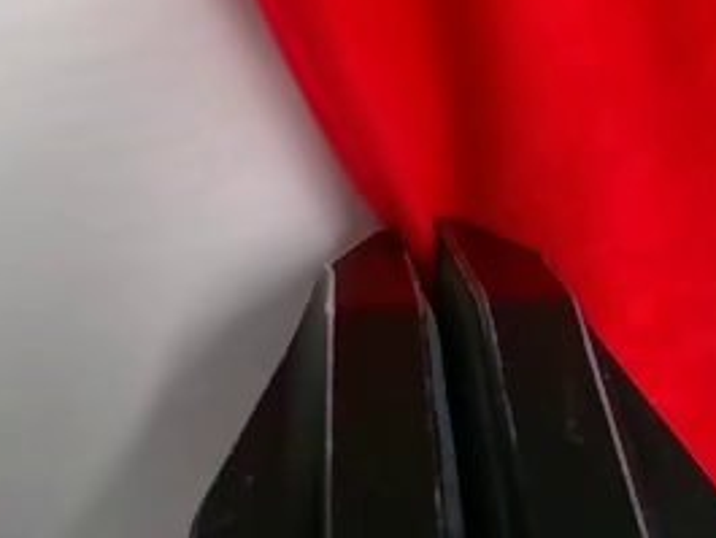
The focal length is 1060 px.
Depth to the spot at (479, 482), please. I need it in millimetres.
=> about 68 millimetres
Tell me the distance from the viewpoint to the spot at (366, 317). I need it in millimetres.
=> about 76 millimetres
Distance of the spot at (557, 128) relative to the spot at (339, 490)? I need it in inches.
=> about 1.8 inches
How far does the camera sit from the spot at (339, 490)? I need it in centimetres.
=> about 6.5 centimetres
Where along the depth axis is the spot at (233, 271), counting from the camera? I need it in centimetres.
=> about 9.7 centimetres
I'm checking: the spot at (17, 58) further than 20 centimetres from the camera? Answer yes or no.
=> no
